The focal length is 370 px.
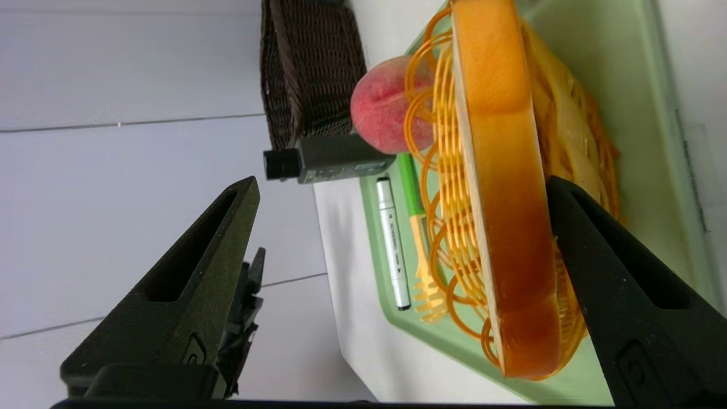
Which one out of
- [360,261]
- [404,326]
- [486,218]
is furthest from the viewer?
[360,261]

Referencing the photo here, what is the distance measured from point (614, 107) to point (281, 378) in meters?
0.89

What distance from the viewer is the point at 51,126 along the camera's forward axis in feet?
2.51

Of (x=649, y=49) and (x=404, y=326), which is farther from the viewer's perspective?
(x=404, y=326)

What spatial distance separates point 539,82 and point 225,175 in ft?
2.72

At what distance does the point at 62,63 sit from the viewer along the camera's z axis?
550mm

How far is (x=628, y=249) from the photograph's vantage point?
8.6 centimetres

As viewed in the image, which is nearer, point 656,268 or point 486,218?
point 656,268

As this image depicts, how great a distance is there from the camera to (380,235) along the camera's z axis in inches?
18.53

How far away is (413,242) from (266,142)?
24.62 inches

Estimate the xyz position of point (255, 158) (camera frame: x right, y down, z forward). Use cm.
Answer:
(-26.7, -11.7, 88.8)

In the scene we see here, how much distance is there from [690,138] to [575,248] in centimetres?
8.8

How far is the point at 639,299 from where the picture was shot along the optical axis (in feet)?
0.24

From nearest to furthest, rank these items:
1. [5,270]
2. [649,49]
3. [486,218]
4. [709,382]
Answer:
1. [709,382]
2. [486,218]
3. [649,49]
4. [5,270]

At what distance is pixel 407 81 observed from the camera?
9.11 inches

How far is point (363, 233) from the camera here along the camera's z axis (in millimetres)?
553

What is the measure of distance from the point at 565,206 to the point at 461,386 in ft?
0.92

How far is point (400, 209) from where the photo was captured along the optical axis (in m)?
0.40

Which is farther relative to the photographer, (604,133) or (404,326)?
(404,326)

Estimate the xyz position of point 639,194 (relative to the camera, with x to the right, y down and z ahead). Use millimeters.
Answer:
(118, -5, 158)

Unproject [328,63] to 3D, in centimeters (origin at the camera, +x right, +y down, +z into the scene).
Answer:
(-4.4, -16.6, 42.6)

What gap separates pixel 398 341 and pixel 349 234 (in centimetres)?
21.9

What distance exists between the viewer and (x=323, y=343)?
895 mm
